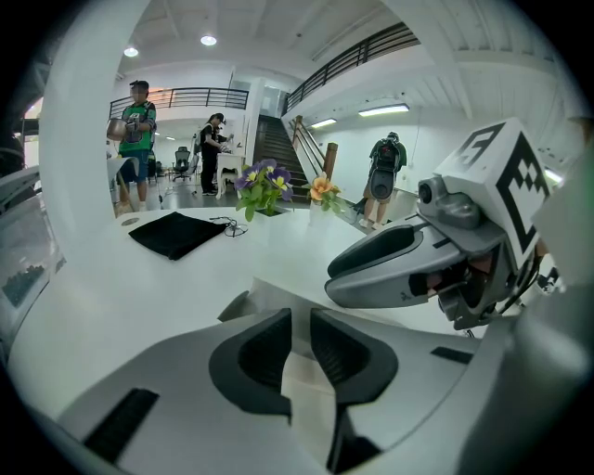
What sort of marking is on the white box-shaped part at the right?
A black-and-white square marker pattern

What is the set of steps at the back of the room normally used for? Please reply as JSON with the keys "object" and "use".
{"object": "staircase", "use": "walking up and down between floors"}

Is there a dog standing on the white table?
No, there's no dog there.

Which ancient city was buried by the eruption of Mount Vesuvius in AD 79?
Pompeii

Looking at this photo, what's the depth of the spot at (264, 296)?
Approximately 0.17 m.

